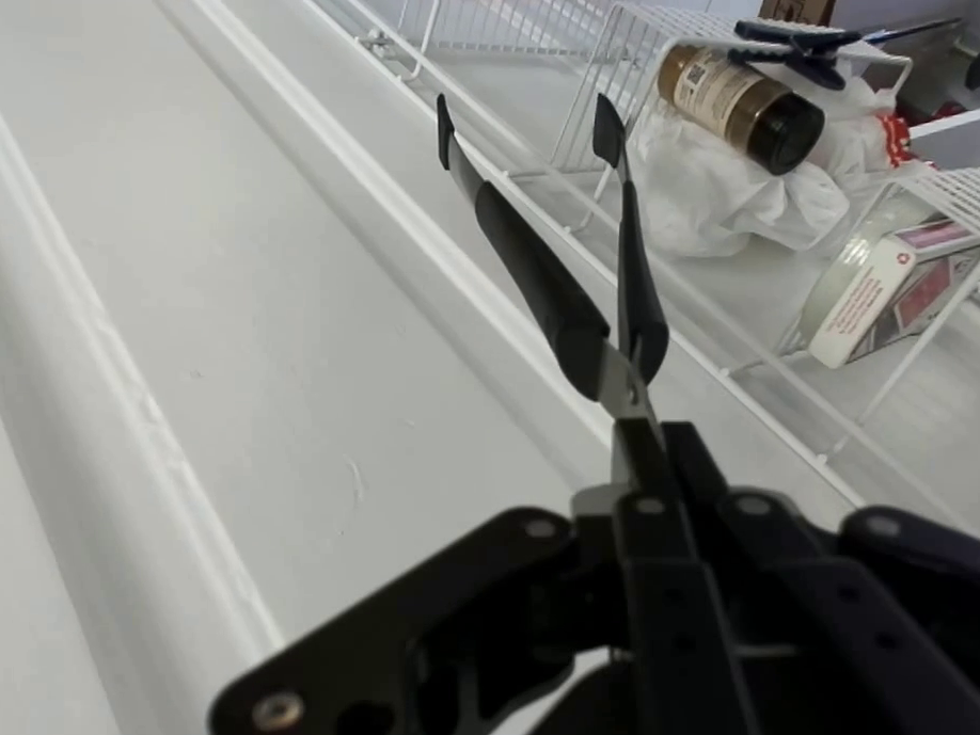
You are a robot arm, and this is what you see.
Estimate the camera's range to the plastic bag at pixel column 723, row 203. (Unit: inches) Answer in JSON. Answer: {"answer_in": 18.6}
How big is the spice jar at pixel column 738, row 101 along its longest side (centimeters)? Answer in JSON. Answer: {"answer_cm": 10.8}
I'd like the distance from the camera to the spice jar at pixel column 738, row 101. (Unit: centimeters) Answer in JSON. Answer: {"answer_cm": 46.5}
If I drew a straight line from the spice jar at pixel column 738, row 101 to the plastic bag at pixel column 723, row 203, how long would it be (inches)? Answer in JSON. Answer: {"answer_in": 2.3}
